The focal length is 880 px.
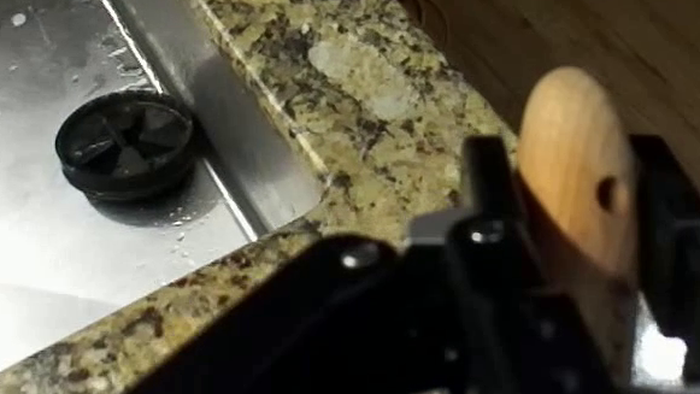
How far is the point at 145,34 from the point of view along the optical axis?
0.62 m

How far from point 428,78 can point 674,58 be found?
1289 millimetres

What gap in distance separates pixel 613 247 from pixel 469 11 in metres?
1.54

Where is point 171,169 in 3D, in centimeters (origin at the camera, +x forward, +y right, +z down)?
(55.7, -11.0, -1.8)

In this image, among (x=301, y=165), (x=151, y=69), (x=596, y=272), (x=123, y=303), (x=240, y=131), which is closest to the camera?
(x=596, y=272)

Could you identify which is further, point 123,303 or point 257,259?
point 123,303

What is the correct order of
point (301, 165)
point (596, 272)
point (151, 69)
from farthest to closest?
point (151, 69) > point (301, 165) > point (596, 272)

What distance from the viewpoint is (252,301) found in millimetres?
114

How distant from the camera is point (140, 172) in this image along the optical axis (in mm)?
549

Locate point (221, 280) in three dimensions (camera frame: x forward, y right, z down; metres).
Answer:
(0.369, -0.052, 0.033)

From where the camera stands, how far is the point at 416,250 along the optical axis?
133mm

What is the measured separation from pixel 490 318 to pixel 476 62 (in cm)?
150.8

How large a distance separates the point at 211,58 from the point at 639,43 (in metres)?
1.29

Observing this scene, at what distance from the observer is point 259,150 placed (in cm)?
47.9

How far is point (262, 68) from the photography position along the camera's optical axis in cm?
43.0

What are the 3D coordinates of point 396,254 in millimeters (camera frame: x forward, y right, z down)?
(125, 7, 8)

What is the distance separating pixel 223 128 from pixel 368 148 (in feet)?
0.52

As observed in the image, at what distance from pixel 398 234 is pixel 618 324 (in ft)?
0.77

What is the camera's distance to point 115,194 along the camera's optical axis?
0.55m

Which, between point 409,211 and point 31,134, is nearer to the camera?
point 409,211

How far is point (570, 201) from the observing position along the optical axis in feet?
0.48

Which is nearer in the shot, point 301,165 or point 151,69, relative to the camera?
point 301,165

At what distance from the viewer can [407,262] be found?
0.13 meters
